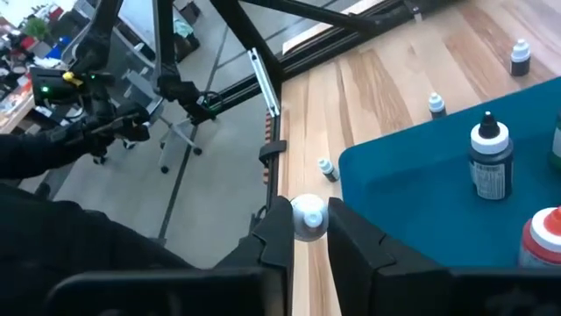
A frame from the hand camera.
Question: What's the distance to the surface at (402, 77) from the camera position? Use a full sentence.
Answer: Along the camera's viewing axis, the surface at (402, 77) is 47.5 centimeters out.

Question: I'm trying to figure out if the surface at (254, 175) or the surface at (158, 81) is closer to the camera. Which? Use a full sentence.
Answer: For the surface at (254, 175) versus the surface at (158, 81), closer to the camera is the surface at (158, 81).

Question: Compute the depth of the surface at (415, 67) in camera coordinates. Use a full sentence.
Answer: The z-distance from the camera to the surface at (415, 67) is 47.4 centimeters.

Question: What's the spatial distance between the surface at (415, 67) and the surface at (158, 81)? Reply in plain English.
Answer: Straight-line distance, the surface at (415, 67) to the surface at (158, 81): 55.3 centimeters.

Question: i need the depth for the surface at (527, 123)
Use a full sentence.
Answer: Measured from the camera, the surface at (527, 123) is 31.0 centimeters away.

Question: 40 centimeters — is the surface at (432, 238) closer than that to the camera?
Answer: Yes

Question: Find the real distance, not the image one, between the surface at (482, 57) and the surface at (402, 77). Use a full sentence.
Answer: The segment joining the surface at (482, 57) and the surface at (402, 77) has a length of 11.1 centimeters.

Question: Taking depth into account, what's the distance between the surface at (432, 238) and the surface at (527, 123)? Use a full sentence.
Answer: The surface at (432, 238) and the surface at (527, 123) are 16.3 centimeters apart.

